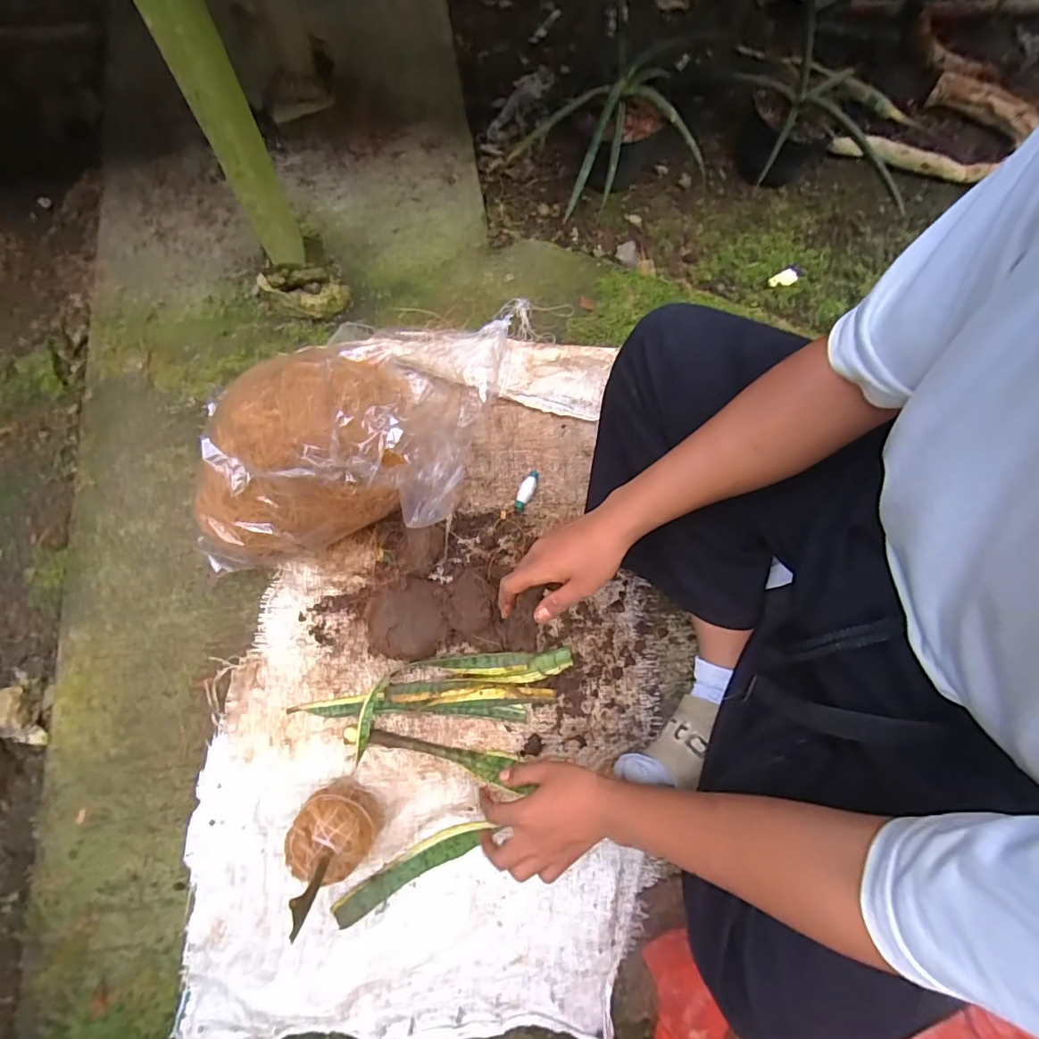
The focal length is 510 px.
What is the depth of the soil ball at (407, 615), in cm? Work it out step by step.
Edges: (365, 620), (448, 620)
Actual span ~ 10.1 cm
Apparent span = 448 - 365 = 83 px
Distance = focal length * actual span / apparent span = 510 * 10.1 / 83 = 62.1 cm
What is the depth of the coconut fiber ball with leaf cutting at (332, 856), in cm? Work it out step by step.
Edges: (381, 803), (289, 911)
Actual span ~ 14.8 cm
Apparent span = sqrt((381 - 289)**2 + (911 - 803)**2) = 142 px
Distance = focal length * actual span / apparent span = 510 * 14.8 / 142 = 53.2 cm
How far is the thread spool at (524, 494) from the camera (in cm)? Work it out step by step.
Edges: (536, 471), (515, 512)
Actual span ~ 6.3 cm
Apparent span = sqrt((536 - 515)**2 + (512 - 471)**2) = 46 px
Distance = focal length * actual span / apparent span = 510 * 6.3 / 46 = 69.8 cm
